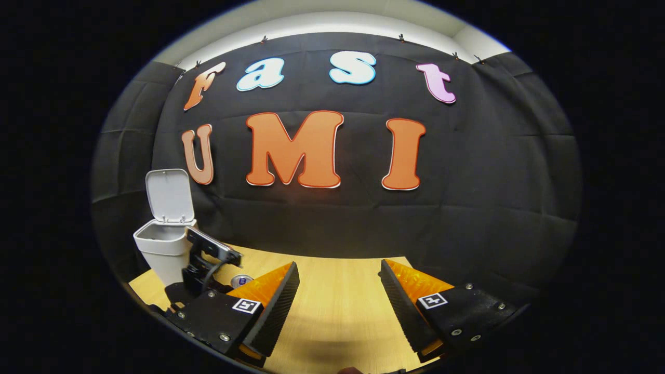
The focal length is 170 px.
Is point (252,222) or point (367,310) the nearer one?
point (367,310)
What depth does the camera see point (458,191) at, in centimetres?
57.2 cm
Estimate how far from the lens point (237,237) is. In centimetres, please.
68.1 cm
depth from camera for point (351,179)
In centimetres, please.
57.9 cm
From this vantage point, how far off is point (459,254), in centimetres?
63.2 cm
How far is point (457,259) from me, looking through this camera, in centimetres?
63.9 cm
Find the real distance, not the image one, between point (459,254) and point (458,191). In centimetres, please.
40.1 cm
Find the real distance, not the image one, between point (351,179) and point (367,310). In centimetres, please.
50.2 cm
